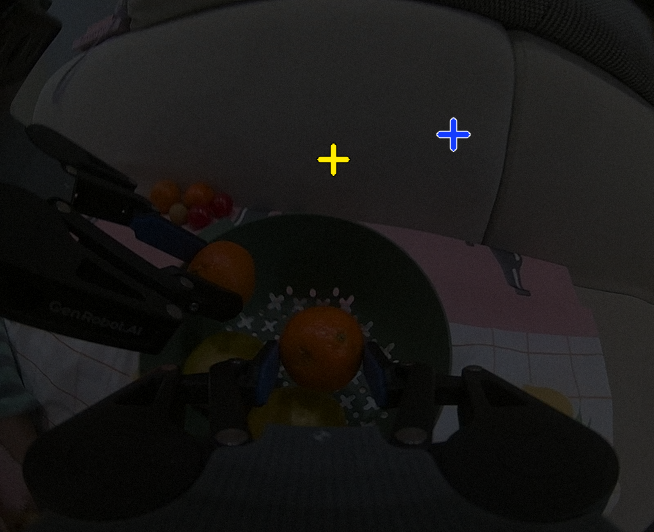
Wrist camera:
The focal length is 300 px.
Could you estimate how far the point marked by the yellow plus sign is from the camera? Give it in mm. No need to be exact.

About 327mm.

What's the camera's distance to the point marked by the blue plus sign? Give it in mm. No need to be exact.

About 285mm.

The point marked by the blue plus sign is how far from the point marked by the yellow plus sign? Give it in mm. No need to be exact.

About 137mm.

